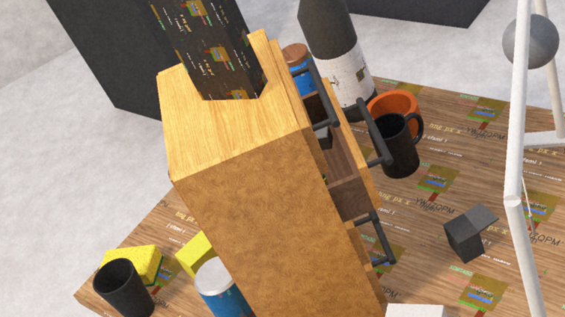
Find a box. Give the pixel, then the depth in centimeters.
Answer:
[206, 33], 93.5 centimeters

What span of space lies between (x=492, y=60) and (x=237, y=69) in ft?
5.815

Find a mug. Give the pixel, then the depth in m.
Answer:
(399,143), 1.301 m

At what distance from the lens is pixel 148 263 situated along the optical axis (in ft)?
4.491

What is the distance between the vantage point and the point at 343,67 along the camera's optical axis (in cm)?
141.4

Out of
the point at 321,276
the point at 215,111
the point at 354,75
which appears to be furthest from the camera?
the point at 354,75

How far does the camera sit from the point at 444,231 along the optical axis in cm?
123.7

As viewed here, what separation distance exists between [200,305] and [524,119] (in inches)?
27.40

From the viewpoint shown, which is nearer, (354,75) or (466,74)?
(354,75)

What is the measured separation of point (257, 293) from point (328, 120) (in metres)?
0.262

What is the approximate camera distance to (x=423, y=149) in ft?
4.544

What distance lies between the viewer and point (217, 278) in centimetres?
118.1

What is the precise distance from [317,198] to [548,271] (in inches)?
14.79

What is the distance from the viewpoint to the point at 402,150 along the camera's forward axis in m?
1.313

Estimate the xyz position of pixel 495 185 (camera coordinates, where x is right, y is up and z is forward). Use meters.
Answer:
(0.342, -0.043, 1.269)

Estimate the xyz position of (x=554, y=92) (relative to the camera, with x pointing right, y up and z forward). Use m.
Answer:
(0.417, 0.102, 1.209)

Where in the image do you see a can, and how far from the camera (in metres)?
(224, 297), 1.172 metres

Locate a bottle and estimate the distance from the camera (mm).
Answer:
(334, 43), 1380 mm

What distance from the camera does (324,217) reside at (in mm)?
1013

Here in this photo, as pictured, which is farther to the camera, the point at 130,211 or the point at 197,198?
the point at 130,211

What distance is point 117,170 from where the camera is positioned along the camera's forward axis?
284.9 cm
